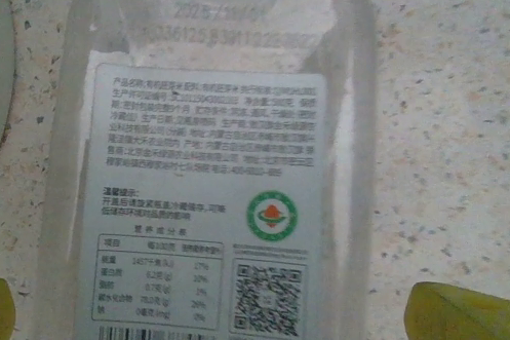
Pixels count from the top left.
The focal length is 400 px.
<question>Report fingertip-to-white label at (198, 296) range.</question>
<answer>roughly 6 mm</answer>
